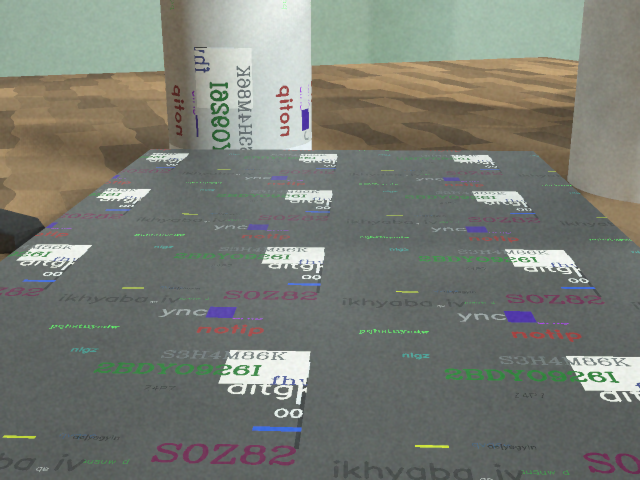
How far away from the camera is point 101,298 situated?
0.144 metres

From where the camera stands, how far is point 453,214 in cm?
19.7

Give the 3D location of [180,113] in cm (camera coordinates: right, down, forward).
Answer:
(-5.2, -4.8, 29.1)

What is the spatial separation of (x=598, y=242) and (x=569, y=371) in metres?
0.067

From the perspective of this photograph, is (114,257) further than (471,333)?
Yes

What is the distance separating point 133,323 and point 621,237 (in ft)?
0.368

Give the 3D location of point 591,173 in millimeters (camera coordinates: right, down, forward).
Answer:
(100, -25, 285)

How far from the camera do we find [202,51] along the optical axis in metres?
0.277

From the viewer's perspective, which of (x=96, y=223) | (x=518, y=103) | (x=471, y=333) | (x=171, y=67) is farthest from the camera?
(x=518, y=103)

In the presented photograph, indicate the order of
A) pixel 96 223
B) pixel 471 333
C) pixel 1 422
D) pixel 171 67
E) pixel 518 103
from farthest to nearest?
pixel 518 103
pixel 171 67
pixel 96 223
pixel 471 333
pixel 1 422

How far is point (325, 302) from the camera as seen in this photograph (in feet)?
0.464

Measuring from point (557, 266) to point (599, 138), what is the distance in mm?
137

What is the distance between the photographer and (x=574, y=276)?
0.504 feet

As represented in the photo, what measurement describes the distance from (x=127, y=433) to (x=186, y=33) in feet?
0.676

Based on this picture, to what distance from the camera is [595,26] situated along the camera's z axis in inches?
10.84

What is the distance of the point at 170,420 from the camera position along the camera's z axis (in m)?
0.102

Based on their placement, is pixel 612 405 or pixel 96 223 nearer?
pixel 612 405

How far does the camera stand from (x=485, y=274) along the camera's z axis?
0.509ft

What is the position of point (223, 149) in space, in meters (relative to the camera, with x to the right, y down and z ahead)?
(-0.035, -0.033, 0.281)

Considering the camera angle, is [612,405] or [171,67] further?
[171,67]

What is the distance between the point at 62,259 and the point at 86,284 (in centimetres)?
1.8

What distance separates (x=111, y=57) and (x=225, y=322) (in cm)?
346.7

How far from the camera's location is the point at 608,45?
0.270 meters
